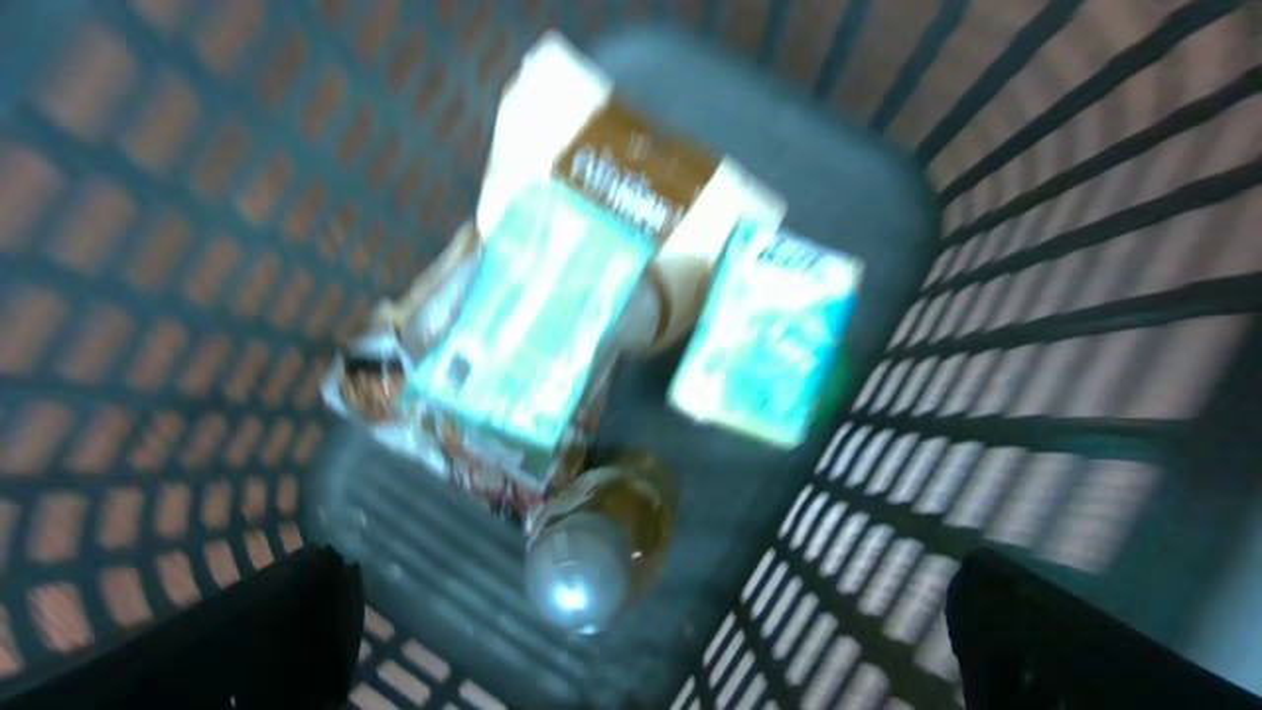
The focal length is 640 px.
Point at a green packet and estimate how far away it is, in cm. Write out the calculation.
Location: (756, 383)
Edge pixels: (738, 431), (813, 242)
Span in the image = sqrt((813 - 738)^2 + (431 - 242)^2) = 203 px
Real span ≈ 7.7 cm
Distance from the camera = focal length * real span / span in the image = 640 * 7.7 / 203 = 24.3 cm
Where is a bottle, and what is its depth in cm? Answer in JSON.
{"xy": [594, 588], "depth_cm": 18.0}
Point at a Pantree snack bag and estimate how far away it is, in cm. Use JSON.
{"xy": [572, 139], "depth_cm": 32.3}
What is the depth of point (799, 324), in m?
0.238
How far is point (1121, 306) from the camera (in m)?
0.168
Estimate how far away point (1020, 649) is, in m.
0.076
